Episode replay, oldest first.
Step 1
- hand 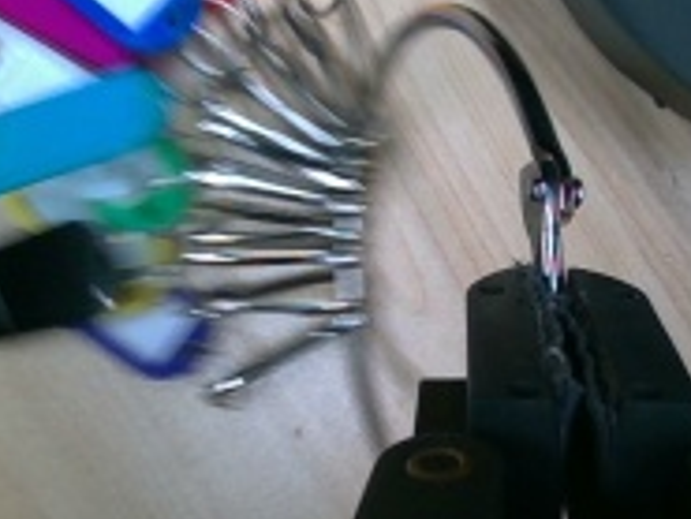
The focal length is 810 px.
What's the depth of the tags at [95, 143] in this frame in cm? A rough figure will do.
17 cm

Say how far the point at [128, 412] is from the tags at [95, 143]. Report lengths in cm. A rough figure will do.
7 cm

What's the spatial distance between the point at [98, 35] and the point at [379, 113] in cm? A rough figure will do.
6 cm

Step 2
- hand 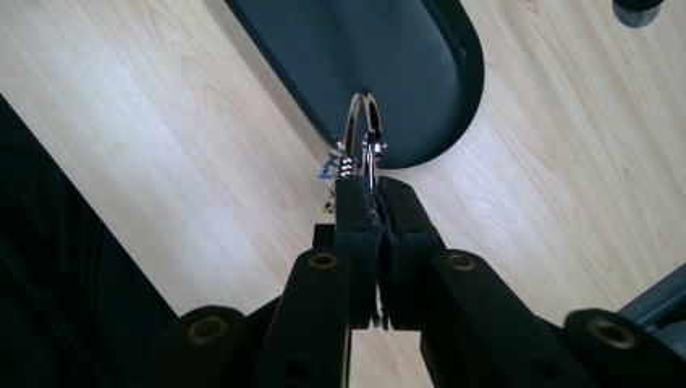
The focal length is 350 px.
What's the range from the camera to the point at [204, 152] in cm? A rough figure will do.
31 cm

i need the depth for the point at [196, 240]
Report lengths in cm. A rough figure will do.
31 cm

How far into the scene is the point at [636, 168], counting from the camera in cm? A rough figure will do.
35 cm

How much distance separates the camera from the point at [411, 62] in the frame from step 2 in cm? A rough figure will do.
32 cm

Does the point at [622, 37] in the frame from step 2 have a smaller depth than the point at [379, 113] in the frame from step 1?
No

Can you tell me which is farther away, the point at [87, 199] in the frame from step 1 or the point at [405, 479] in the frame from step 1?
The point at [87, 199] in the frame from step 1

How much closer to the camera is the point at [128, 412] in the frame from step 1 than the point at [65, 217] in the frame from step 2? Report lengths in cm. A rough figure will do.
12 cm

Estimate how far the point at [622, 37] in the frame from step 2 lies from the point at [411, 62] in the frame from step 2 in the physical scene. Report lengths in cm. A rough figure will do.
21 cm

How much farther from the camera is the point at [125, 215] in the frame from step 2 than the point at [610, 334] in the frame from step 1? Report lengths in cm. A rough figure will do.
22 cm

